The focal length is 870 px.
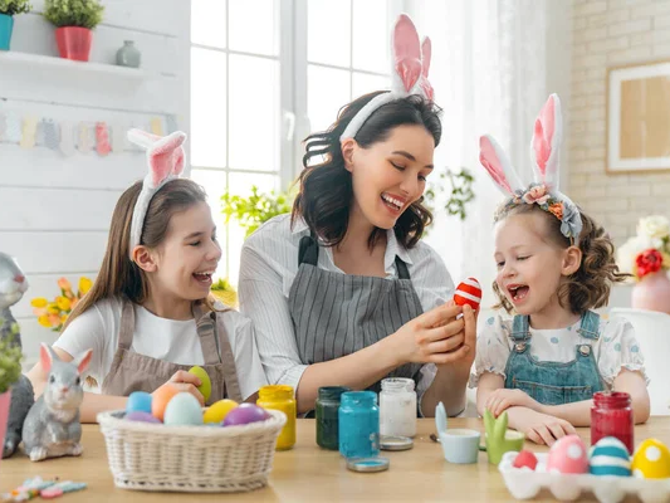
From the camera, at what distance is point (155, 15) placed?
362cm

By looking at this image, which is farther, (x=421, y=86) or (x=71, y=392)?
(x=421, y=86)

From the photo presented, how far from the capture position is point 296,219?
2.18 meters

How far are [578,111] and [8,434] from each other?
193 inches

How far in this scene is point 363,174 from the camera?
82.8 inches

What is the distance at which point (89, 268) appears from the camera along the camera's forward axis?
3.43 metres

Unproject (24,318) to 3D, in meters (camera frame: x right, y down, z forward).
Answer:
(-1.16, 0.25, 3.23)

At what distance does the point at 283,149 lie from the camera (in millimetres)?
4329

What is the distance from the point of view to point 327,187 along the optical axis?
2.19 meters

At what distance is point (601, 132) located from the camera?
18.2ft

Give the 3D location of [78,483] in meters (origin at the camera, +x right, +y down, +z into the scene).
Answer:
(-0.38, 0.34, 1.29)

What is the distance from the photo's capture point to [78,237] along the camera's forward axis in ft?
11.1

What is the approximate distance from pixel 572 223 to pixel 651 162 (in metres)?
3.50

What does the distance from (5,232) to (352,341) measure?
1.75m

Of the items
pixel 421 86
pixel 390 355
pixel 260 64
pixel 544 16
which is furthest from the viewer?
pixel 544 16

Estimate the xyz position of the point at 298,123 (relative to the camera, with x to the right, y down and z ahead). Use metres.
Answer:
(-0.18, -0.64, 4.36)

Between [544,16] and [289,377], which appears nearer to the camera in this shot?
[289,377]

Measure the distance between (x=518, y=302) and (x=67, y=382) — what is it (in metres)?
1.10

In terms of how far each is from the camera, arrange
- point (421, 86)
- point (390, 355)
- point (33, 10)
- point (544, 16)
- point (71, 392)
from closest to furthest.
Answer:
1. point (71, 392)
2. point (390, 355)
3. point (421, 86)
4. point (33, 10)
5. point (544, 16)

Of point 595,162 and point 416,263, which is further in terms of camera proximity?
point 595,162

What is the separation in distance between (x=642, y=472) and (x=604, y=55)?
4.75m

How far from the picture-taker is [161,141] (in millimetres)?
1853

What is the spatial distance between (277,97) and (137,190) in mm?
2408
